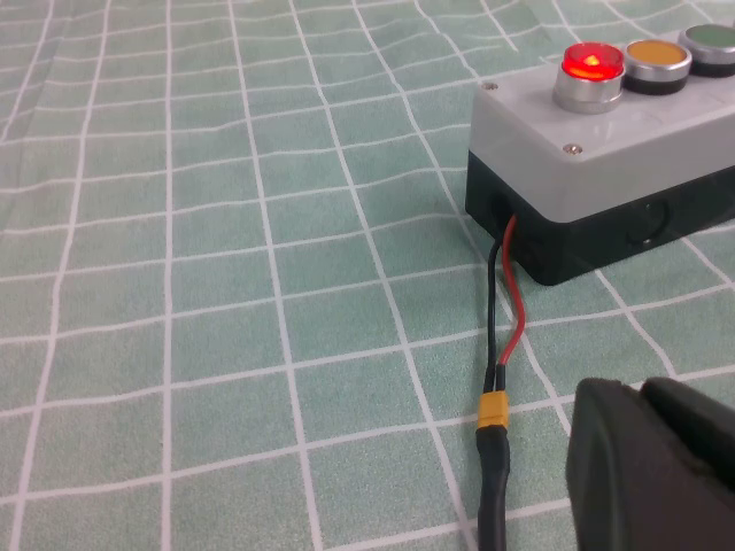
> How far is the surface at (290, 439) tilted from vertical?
around 90°
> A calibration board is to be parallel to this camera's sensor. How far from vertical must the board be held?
around 43°
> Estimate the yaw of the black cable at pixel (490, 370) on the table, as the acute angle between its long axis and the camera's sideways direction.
around 81°
